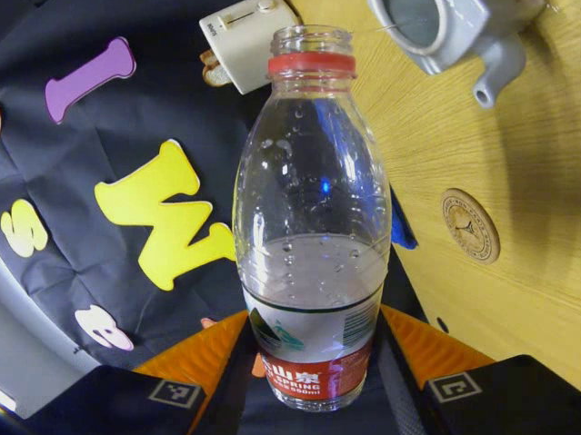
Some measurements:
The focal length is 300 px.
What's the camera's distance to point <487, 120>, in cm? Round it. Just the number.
16
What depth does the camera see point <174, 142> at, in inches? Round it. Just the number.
24
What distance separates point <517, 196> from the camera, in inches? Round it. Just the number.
7
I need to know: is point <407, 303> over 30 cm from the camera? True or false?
True.
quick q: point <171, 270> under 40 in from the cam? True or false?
True.
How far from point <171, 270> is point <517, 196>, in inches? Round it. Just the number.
28
